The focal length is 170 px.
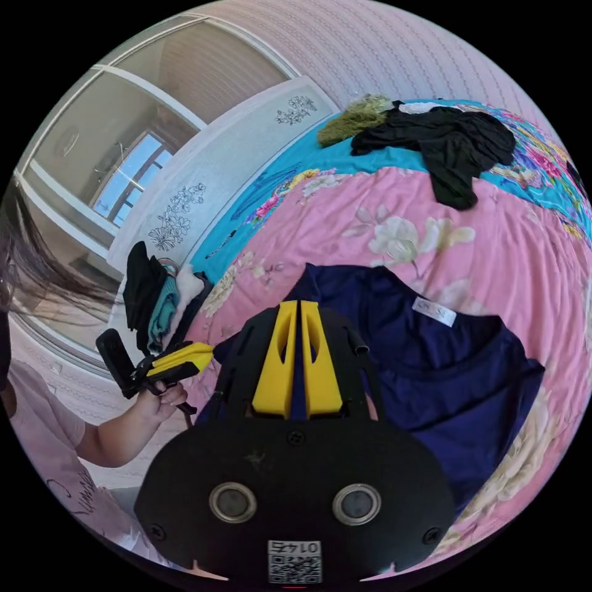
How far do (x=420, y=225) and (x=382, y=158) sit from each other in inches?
11.23

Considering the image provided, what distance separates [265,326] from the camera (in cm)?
9.5

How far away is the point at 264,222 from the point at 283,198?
0.361 feet

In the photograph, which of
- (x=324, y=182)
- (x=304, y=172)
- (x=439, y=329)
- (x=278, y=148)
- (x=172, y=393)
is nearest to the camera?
(x=439, y=329)

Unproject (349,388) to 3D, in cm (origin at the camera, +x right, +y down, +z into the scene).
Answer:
(2.3, 3.5, 6.4)

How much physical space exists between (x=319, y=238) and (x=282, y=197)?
13.43 inches

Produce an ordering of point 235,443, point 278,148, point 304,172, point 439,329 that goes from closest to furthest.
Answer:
1. point 235,443
2. point 439,329
3. point 304,172
4. point 278,148

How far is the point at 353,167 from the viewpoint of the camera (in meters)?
0.372

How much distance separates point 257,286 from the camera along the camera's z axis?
371 mm

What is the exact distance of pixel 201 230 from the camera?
806 millimetres

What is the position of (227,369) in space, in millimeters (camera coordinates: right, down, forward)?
(-30, 30, 72)

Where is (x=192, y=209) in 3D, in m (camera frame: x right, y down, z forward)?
(-0.525, -0.480, 0.736)

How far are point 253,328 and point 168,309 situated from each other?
46.3 centimetres

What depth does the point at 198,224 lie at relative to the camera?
0.784 metres

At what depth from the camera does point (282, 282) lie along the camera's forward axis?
1.062ft

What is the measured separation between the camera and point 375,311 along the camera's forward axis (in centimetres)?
20.3

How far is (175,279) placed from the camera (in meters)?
0.483

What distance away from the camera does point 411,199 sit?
22.1 cm

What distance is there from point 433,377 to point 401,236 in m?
0.189

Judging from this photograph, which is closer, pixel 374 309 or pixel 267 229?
pixel 374 309

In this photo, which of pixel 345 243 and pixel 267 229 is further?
pixel 267 229

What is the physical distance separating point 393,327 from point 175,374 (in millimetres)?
272

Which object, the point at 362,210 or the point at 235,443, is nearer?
the point at 235,443
